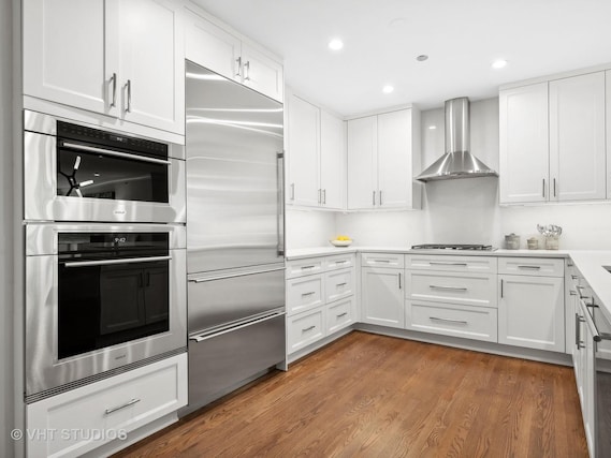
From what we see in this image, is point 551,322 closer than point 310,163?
Yes

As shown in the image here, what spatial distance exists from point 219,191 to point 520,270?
102 inches

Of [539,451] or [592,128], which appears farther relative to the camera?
[592,128]

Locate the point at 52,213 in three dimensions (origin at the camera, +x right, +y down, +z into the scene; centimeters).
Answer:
(-109, -6, 163)

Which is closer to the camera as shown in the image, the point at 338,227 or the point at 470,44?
the point at 470,44

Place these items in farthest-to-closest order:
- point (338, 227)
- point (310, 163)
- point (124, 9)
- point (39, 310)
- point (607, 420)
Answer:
1. point (338, 227)
2. point (310, 163)
3. point (124, 9)
4. point (39, 310)
5. point (607, 420)

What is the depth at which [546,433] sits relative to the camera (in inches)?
78.1

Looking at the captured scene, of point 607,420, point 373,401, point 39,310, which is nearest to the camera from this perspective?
point 607,420

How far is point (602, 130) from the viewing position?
3034 mm

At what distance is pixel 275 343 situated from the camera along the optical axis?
9.39 feet

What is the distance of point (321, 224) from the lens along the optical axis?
4.61 m

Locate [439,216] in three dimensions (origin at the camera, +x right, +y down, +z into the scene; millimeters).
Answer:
(1525, -146, 4162)

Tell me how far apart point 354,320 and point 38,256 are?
3022mm

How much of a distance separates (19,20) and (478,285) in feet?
11.7

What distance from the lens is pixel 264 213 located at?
2748 millimetres

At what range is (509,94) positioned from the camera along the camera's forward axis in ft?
11.3

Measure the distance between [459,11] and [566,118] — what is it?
163 cm

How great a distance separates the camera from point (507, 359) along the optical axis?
318 cm

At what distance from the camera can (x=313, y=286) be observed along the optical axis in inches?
131

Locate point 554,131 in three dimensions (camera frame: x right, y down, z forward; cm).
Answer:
(222, -87, 323)

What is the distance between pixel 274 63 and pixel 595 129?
2.74 meters

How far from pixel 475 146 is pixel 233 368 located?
3.29m

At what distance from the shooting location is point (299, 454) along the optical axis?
6.18 feet
